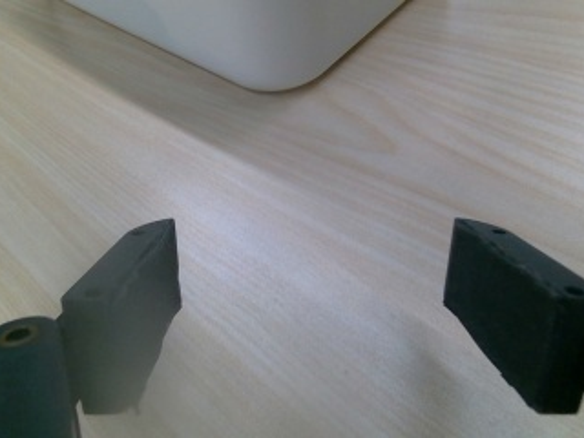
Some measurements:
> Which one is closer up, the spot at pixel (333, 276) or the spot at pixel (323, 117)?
spot at pixel (333, 276)
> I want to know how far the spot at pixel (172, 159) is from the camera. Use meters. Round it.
0.18
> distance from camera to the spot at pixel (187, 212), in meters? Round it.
0.16
